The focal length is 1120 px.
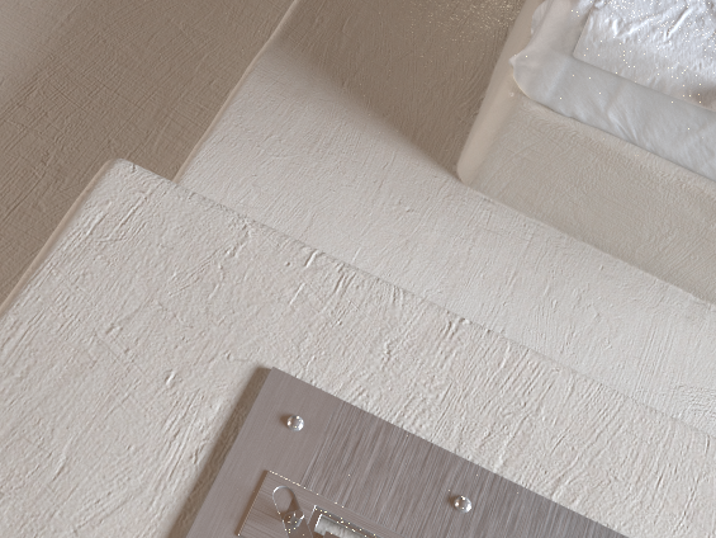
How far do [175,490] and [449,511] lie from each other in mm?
276

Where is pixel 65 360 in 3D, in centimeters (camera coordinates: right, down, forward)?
(-30, 9, 113)

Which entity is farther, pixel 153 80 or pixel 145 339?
pixel 153 80

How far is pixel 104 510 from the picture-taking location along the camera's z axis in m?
1.06

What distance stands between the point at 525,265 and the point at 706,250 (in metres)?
0.28

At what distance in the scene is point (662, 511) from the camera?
1211mm

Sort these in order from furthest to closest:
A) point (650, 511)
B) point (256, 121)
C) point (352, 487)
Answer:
point (256, 121)
point (650, 511)
point (352, 487)

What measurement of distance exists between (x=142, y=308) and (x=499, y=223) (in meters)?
0.83

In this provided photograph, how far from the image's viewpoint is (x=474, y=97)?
2006mm

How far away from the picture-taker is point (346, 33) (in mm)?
2022

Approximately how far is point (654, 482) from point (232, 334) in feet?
1.57

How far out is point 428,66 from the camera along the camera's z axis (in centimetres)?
202

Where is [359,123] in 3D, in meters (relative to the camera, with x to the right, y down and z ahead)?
(0.00, -0.25, 1.91)

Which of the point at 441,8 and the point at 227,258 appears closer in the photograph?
the point at 227,258

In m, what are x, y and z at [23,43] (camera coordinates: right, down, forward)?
(-0.64, -0.43, 2.09)

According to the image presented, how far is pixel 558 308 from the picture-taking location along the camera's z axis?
1.80 meters

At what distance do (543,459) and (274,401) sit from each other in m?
0.29

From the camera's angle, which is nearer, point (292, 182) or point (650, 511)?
point (650, 511)

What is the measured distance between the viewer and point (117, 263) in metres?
1.21

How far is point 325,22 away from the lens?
79.7 inches

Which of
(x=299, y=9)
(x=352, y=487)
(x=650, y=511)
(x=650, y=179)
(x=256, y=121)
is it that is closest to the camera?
(x=352, y=487)

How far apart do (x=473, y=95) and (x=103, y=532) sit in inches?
47.0

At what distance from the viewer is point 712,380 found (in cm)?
180
